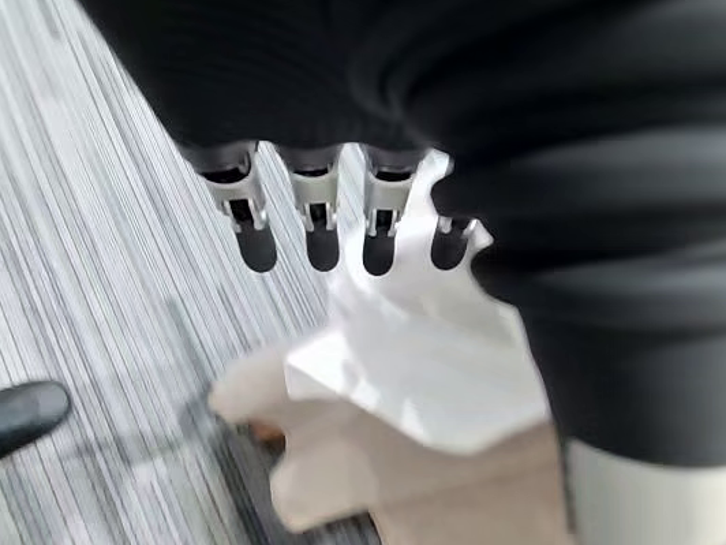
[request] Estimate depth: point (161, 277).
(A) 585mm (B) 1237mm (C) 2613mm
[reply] A
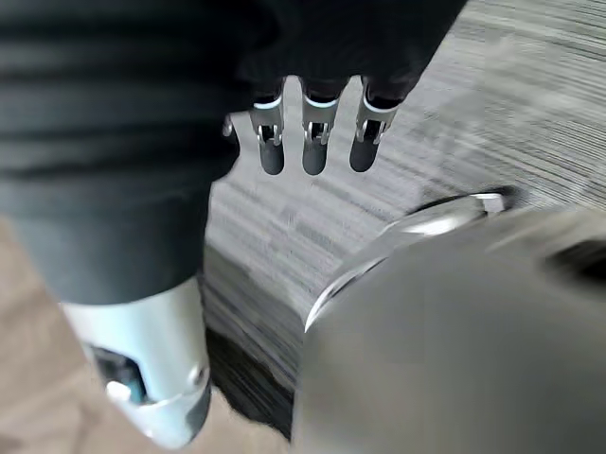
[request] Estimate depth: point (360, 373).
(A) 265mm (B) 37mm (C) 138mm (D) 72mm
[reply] C
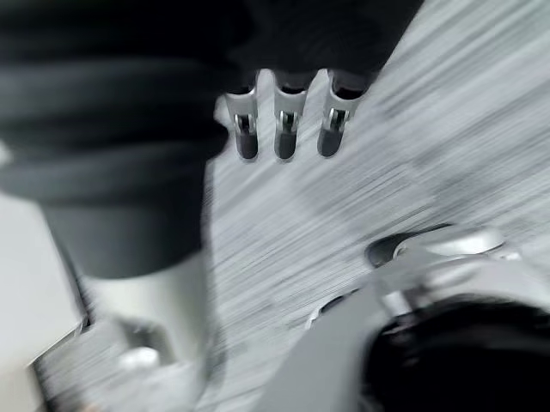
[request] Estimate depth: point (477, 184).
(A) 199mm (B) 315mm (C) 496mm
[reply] C
